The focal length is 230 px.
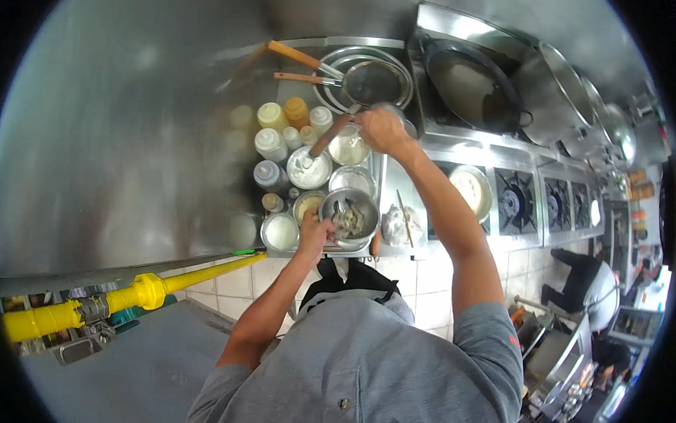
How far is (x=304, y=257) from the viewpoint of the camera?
18.79 inches

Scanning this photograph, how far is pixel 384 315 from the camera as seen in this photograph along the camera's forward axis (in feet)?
1.427

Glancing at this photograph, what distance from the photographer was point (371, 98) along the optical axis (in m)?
0.712

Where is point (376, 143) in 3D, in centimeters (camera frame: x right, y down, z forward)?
(7.4, -13.0, 41.3)

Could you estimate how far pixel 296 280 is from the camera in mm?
463

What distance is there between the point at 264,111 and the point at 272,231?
0.378m

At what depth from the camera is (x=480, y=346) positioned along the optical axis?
19.5 cm

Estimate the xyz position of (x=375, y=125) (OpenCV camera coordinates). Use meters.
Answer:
(0.071, -0.165, 0.408)

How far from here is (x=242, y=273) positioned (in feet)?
4.744

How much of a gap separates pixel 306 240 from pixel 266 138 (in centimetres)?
29.1

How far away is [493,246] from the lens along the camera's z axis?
1.457 metres

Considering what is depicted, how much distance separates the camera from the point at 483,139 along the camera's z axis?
0.788 m

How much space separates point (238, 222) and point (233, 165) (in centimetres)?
17.6

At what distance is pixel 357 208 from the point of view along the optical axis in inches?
24.26

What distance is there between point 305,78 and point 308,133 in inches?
8.31

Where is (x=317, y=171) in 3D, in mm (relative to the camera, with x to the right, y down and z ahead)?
(-63, -126, 701)
